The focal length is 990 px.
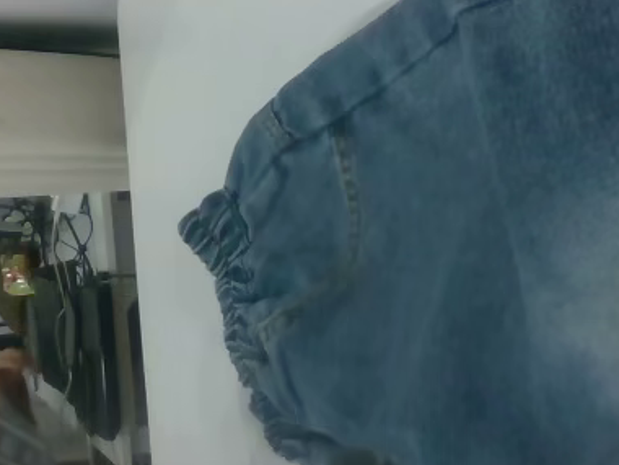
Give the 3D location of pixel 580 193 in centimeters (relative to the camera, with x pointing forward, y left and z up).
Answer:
(30.7, -8.2, 1.2)

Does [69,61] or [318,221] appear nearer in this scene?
[318,221]

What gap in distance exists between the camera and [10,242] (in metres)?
2.766

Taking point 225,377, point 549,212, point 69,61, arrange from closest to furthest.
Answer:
point 549,212 < point 225,377 < point 69,61

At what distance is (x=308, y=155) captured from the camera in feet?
1.570

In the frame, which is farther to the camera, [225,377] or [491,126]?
[225,377]

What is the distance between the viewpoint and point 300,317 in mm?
494

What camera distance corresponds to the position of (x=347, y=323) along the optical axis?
46.0 centimetres

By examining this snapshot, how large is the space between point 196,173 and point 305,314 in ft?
0.859

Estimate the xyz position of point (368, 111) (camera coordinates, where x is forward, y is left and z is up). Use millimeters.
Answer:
(426, -25, 52)

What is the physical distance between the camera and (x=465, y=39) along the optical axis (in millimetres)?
351

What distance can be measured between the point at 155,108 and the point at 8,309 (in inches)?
86.63

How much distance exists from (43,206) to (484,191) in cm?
207.4

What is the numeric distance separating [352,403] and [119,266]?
1.349 metres

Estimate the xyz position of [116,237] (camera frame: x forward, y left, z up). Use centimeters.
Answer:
(173.7, 34.1, -0.9)

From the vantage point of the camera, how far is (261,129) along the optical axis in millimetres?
516

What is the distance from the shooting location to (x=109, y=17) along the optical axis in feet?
3.069

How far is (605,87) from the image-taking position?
0.291 meters

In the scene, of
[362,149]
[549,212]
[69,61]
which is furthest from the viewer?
[69,61]

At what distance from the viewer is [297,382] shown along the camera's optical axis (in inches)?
19.43

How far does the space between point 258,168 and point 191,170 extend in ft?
0.717

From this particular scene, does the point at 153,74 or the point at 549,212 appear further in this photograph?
the point at 153,74

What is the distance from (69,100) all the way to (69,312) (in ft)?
3.627
